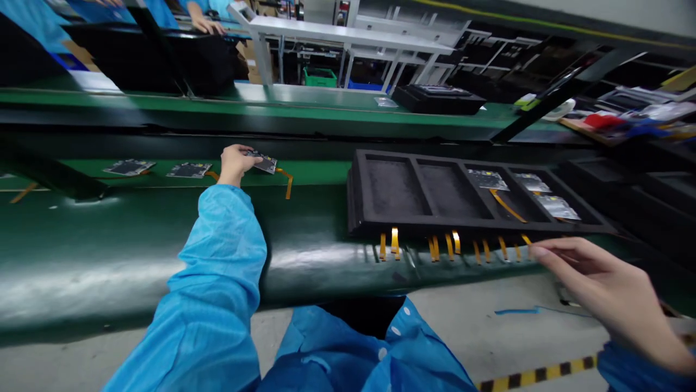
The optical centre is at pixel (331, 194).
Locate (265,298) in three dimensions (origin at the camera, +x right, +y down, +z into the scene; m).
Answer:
(-0.130, 0.273, 0.334)

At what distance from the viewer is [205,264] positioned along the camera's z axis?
0.25 metres

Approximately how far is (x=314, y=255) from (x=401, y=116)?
2.954ft

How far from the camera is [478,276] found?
0.39 meters

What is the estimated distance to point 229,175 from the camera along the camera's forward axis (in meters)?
0.35

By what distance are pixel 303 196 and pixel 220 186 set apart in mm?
187

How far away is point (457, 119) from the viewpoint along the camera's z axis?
88.9 cm

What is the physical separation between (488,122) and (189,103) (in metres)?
1.55

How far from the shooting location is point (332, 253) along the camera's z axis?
1.217ft

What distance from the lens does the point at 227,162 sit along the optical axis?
366 millimetres

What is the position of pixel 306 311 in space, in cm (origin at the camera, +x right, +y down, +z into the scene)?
(-6.4, 40.1, 43.5)

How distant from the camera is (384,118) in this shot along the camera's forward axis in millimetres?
776

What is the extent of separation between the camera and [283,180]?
1.601 ft

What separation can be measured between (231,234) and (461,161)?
51.4 centimetres

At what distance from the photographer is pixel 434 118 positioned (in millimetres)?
833

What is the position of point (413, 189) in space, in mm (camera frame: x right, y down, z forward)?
(166, -13, 340)

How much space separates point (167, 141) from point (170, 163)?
0.14 metres
